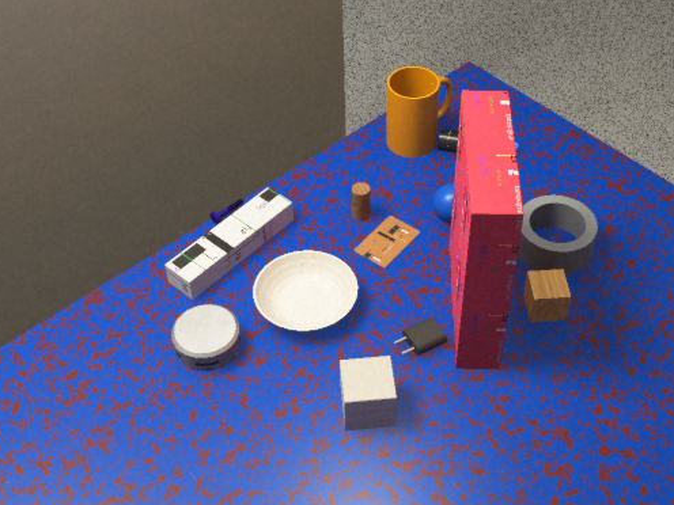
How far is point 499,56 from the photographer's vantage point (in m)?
2.862

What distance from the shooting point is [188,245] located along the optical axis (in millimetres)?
1426

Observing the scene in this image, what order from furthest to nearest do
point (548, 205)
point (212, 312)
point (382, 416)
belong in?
1. point (548, 205)
2. point (212, 312)
3. point (382, 416)

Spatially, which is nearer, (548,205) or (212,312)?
(212,312)

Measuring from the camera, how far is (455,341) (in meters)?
1.270

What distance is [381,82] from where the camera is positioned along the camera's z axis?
2795mm

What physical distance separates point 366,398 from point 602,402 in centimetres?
29.6

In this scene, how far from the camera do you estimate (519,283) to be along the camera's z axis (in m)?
1.363

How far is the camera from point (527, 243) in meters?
1.356

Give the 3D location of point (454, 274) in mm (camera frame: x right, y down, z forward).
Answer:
(151, 29, 1303)

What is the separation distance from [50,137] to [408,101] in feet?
1.895

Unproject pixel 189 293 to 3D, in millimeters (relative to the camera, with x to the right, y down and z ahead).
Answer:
(-195, 55, 1353)

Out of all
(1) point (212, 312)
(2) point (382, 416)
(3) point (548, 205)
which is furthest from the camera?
(3) point (548, 205)

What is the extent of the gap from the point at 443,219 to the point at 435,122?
0.574 ft

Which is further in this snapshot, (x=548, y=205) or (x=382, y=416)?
(x=548, y=205)

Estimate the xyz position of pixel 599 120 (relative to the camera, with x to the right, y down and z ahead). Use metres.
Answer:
(0.695, -0.350, 2.665)

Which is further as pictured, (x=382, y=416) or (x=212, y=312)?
(x=212, y=312)

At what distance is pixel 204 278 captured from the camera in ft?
4.442

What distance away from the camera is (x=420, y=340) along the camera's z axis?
1.281m

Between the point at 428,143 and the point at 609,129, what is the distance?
126.1 cm

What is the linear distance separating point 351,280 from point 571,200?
0.330 m

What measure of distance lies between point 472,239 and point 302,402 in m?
0.310

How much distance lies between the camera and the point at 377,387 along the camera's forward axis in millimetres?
1182
